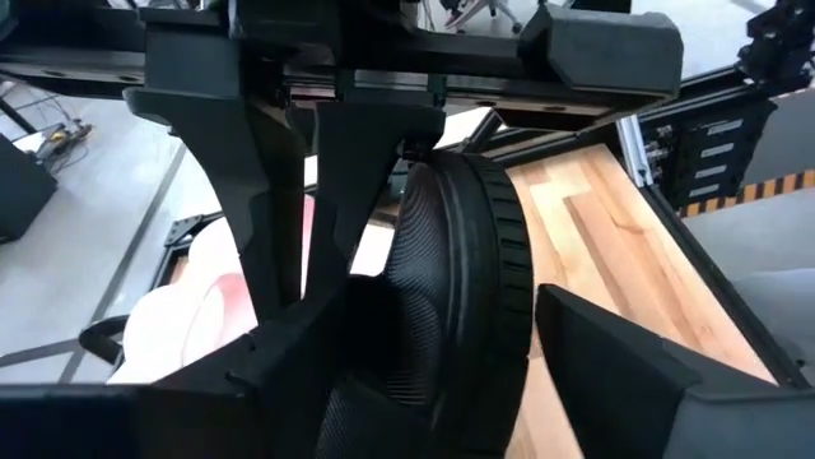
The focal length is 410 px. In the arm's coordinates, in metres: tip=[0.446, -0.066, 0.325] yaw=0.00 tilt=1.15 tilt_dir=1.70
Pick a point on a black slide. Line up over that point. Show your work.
Black slide: pixel (460, 287)
Going straight down, the gripper lands at: (448, 305)
Gap right in the image ≈ 0.004 m
Gap up in the image ≈ 0.000 m
Image right, in the arm's axes = (cos(yaw), sin(yaw)) = (cos(0.00), sin(0.00)) = (1.000, 0.000)
Image up, in the arm's axes = (-sin(yaw), cos(yaw)) = (0.000, 1.000)
Move = gap right × image right + gap up × image up = 0.004 × (1.000, 0.000) + 0.000 × (0.000, 1.000) = (0.004, 0.000) m
Target = tip + move = (0.446, -0.066) + (0.004, 0.000) = (0.450, -0.066) m
Length of the move = √(0.004² + 0.000²) = 0.004 m
Lined up before moving (within 0.02 m)? 0.004 < 0.02, so yes
